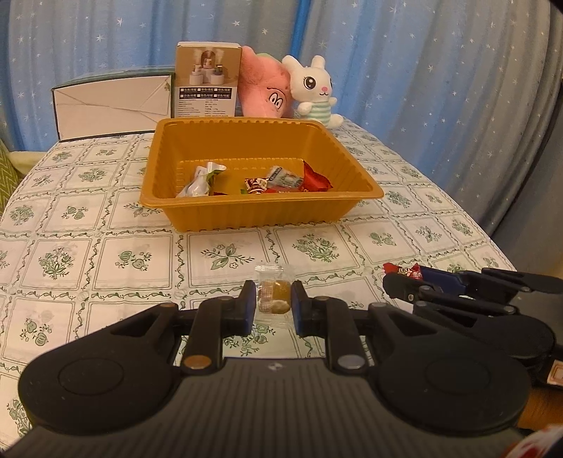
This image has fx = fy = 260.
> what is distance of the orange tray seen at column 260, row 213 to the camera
Roughly 28.7 centimetres from the viewpoint.
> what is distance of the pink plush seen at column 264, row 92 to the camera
Roughly 52.6 centimetres from the viewpoint.
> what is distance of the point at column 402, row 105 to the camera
Roughly 80.7 centimetres from the viewpoint.
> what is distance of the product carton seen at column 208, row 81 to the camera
Roughly 47.1 centimetres from the viewpoint.
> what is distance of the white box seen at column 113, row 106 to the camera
Roughly 41.9 centimetres from the viewpoint.
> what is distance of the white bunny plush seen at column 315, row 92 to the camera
Roughly 52.4 centimetres from the viewpoint.
